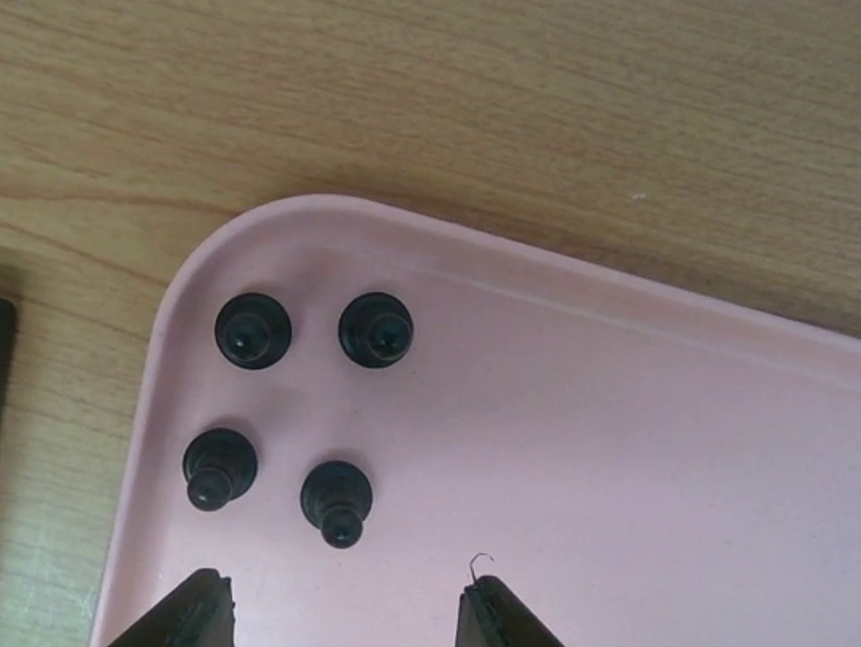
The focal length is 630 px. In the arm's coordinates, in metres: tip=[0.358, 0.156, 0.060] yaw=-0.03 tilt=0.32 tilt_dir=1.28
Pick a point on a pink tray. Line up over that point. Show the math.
Pink tray: at (603, 486)
Where the gripper would land: (342, 545)
Offset right in the image ≈ 0.061 m
Offset up in the image ≈ 0.004 m
Image right, in the arm's axes = (cos(yaw), sin(yaw)) = (cos(-0.03), sin(-0.03)) = (1.000, -0.030)
Image up, in the arm's axes = (-sin(yaw), cos(yaw)) = (0.030, 1.000)
Move = offset right * image right + offset up * image up = 0.061 * (1.000, -0.030) + 0.004 * (0.030, 1.000) = (0.061, 0.002) m
Goal = tip + move = (0.358, 0.156) + (0.061, 0.002) = (0.419, 0.158) m
Distance to move = sqrt(0.061^2 + 0.002^2) = 0.061 m
Lined up before moving (within 0.02 m)? 0.061 >= 0.02, so no
